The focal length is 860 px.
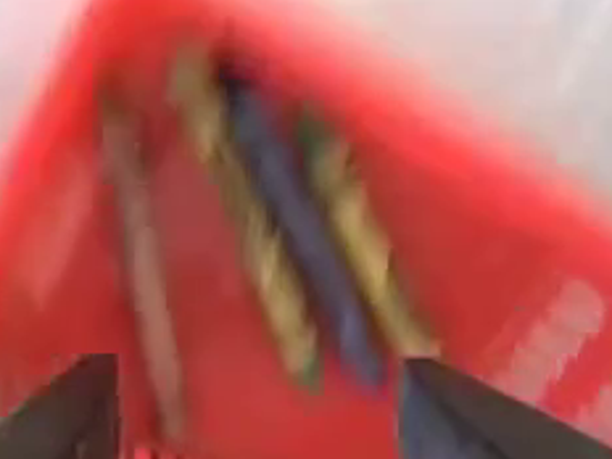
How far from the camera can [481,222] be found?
0.21m

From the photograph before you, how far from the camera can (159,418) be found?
219 mm

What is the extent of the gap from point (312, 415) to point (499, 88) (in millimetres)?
96

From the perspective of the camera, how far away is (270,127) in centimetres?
18.9

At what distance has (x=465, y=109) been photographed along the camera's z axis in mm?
209

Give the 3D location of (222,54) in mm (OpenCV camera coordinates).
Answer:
(-18, -37, 181)

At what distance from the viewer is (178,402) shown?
21.6cm

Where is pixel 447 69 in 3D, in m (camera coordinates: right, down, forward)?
(0.031, -0.037, 0.203)

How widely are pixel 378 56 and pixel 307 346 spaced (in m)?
0.07

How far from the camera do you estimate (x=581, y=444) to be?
83 mm

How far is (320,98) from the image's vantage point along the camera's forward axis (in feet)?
0.62

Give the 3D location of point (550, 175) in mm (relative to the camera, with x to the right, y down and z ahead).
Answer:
(59, -13, 223)

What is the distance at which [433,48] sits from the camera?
20.0 centimetres

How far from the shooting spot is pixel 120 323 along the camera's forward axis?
205 mm

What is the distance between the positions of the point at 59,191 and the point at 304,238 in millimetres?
57

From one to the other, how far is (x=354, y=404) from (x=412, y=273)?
42 mm

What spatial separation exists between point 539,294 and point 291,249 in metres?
0.06

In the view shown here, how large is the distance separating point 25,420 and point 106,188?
0.363 ft
